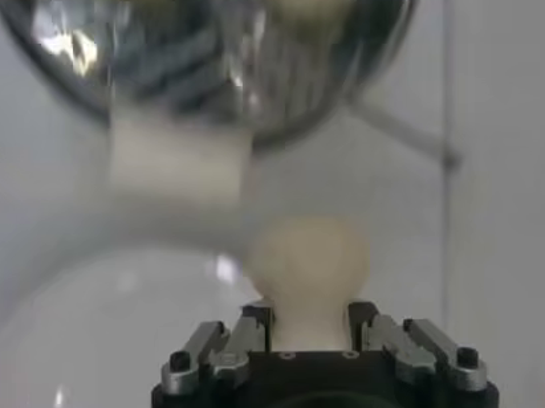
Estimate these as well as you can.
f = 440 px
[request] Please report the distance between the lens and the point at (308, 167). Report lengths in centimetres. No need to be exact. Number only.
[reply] 50
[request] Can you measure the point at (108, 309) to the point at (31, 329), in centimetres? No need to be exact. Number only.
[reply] 7
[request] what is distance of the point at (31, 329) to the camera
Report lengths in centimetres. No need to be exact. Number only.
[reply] 39
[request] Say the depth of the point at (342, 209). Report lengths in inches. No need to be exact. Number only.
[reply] 20
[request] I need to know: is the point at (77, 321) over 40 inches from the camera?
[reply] no
